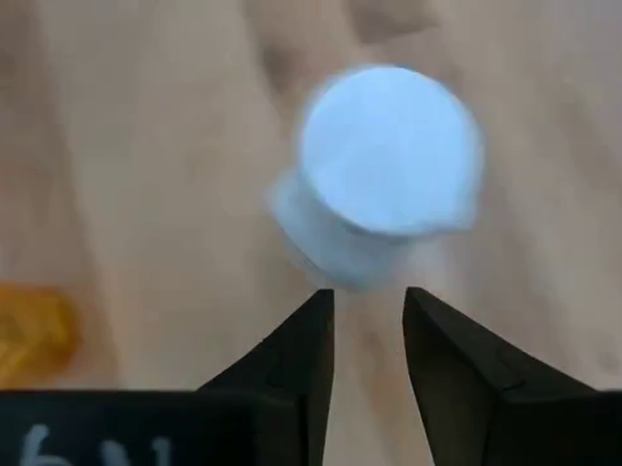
The spot at pixel (316, 363) — depth?
A) 4.3 cm
B) 2.7 cm
C) 6.9 cm
Answer: C) 6.9 cm
How much is the distance from the spot at pixel (230, 108) to the spot at pixel (316, 363)?
A) 4.2 cm
B) 14.3 cm
C) 6.3 cm
D) 9.5 cm
Answer: B) 14.3 cm
the depth at the spot at pixel (109, 293)?
A) 24.5 cm
B) 17.3 cm
C) 12.3 cm
Answer: B) 17.3 cm
What distance separates the spot at pixel (219, 23) from the camera?
A) 19.1 cm
B) 41.0 cm
Answer: A) 19.1 cm
